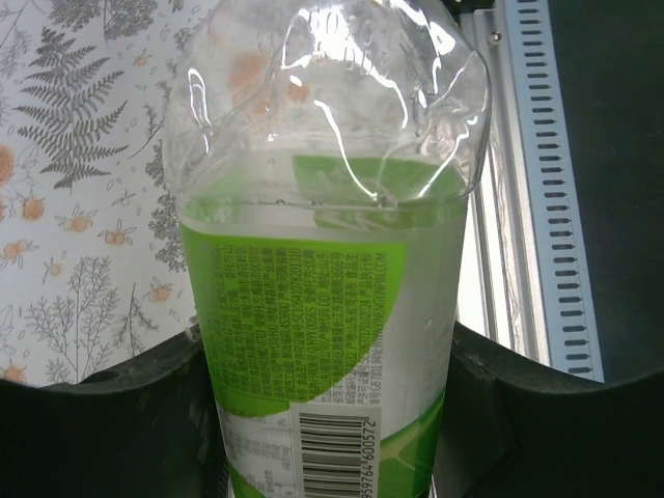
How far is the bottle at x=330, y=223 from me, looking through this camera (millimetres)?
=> 58 millimetres
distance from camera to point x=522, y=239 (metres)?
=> 0.337 metres
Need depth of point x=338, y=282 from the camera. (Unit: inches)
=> 2.4 inches
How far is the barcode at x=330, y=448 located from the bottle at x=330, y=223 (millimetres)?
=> 45 millimetres
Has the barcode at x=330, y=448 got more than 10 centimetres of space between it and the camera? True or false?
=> false
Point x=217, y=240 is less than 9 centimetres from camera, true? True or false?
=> true
